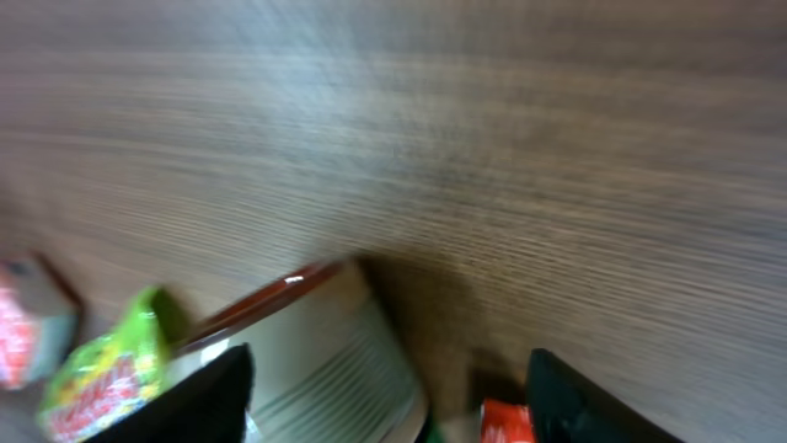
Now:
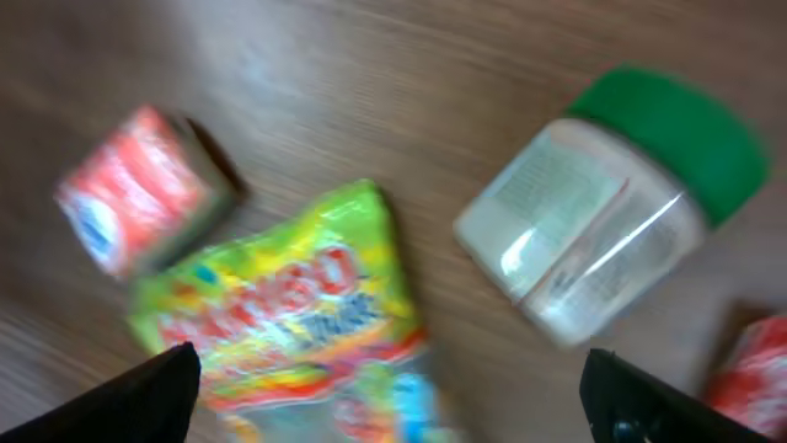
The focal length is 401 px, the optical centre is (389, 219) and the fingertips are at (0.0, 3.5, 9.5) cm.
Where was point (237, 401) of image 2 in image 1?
out of view
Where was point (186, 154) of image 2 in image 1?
[17, 296]
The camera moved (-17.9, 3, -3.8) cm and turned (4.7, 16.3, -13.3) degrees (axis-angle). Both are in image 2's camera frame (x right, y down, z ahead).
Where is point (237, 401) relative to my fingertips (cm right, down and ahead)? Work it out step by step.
Match in image 1: out of view, so can't triangulate
Estimated depth ≈ 19.3 cm
Right of the camera = (x - centre x) * depth / focal length = (237 - 389) * 19.3 / 401 = -7.3 cm
Down from the camera = (y - centre y) * depth / focal length = (401 - 219) * 19.3 / 401 = 8.8 cm
Offset = (right, down, depth) - fingertips = (-7.3, 8.8, 19.3) - (0.0, 3.5, 9.5) = (-7.3, 5.3, 9.8) cm
If I closed now, would that point be between the fingertips? no
